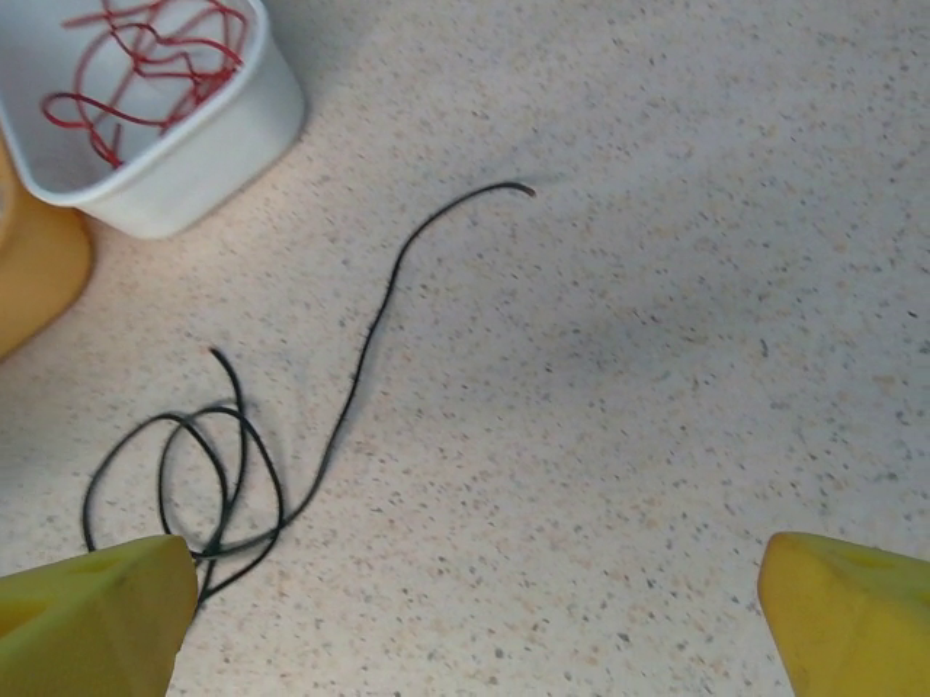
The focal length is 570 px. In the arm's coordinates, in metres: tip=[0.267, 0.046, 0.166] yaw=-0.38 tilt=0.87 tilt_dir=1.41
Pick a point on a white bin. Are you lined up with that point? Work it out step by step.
White bin: at (179, 174)
Going straight down, the gripper lands at: (572, 576)
Gap right in the picture ≈ -0.192 m
Gap up in the picture ≈ 0.205 m
Picture right, in the arm's axes = (cos(yaw), sin(yaw)) = (cos(-0.38), sin(-0.38)) = (0.929, -0.371)
Picture up, in the arm's axes = (-sin(yaw), cos(yaw)) = (0.371, 0.929)
Move = gap right × picture right + gap up × picture up = -0.192 × (0.929, -0.371) + 0.205 × (0.371, 0.929) = (-0.102, 0.262) m
Target = tip + move = (0.267, 0.046) + (-0.102, 0.262) = (0.165, 0.308) m
Length of the move = √((-0.102)² + 0.262²) = 0.281 m
Lined up (within 0.02 m)? 0.281 ≥ 0.02, so no
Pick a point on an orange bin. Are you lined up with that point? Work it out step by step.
Orange bin: at (47, 254)
Going straight down, the gripper lands at: (572, 576)
Gap right in the picture ≈ -0.283 m
Gap up in the picture ≈ 0.175 m
Picture right, in the arm's axes = (cos(yaw), sin(yaw)) = (cos(-0.38), sin(-0.38)) = (0.929, -0.371)
Picture up, in the arm's axes = (-sin(yaw), cos(yaw)) = (0.371, 0.929)
Move = gap right × picture right + gap up × picture up = -0.283 × (0.929, -0.371) + 0.175 × (0.371, 0.929) = (-0.198, 0.268) m
Target = tip + move = (0.267, 0.046) + (-0.198, 0.268) = (0.069, 0.314) m
Length of the move = √((-0.198)² + 0.268²) = 0.333 m
Lined up (within 0.02 m)? 0.333 ≥ 0.02, so no
